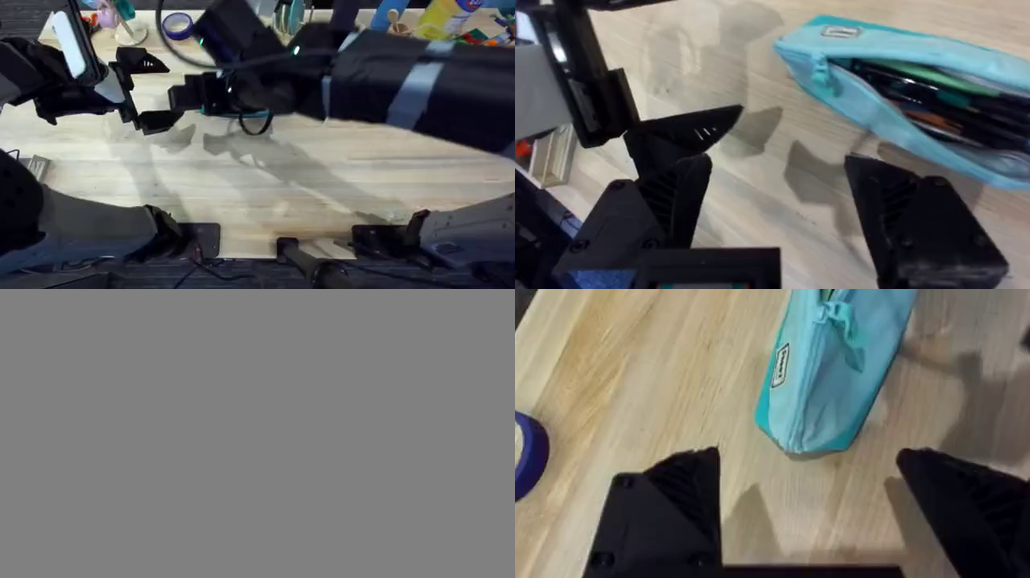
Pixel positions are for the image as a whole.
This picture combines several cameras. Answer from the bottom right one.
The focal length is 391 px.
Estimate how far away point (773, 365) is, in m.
0.307
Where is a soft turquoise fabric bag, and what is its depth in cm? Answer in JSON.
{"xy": [838, 349], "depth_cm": 23.9}
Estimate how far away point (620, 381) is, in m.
0.392
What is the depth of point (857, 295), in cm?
24.3
